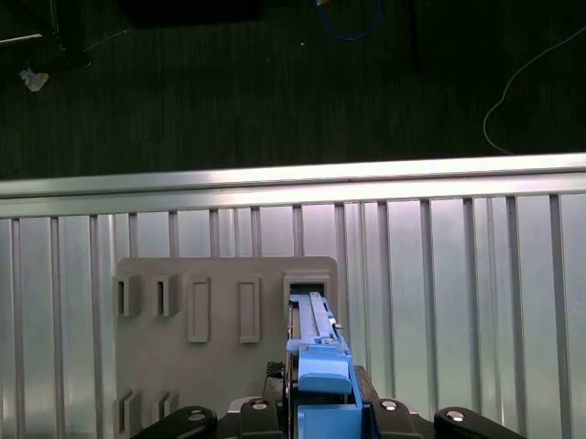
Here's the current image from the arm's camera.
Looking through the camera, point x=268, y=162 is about 117.4 cm away.
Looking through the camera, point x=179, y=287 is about 32.9 cm away.
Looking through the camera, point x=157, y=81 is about 118.7 cm away.
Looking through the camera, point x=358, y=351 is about 33.8 cm away.
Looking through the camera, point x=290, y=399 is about 12.3 cm away.
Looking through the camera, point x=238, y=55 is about 117.9 cm away.
